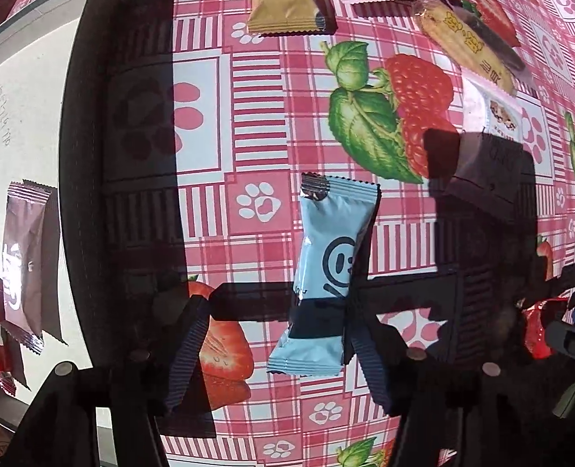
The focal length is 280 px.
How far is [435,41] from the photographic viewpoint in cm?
11.2

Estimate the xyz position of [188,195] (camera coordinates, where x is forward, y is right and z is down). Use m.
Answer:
(0.112, -0.042, -0.016)

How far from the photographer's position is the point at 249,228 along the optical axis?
116 mm

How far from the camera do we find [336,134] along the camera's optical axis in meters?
0.115

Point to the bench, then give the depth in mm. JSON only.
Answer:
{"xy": [212, 58], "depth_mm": 106}

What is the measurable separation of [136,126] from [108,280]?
0.241 ft

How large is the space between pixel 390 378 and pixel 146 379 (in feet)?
0.228

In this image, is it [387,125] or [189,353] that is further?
[387,125]

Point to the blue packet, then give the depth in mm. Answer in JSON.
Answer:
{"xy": [328, 270], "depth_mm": 109}

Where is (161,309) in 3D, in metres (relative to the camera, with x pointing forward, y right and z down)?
(0.115, -0.058, 0.035)

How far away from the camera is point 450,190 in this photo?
122mm

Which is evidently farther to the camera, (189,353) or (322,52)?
(322,52)

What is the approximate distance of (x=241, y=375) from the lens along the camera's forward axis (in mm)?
122

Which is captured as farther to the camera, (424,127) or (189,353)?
(424,127)

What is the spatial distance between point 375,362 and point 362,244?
5.7 cm

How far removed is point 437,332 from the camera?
131 millimetres

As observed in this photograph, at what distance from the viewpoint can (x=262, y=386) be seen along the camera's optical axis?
124mm

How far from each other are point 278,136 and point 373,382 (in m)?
0.101

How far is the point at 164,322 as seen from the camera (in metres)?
0.115
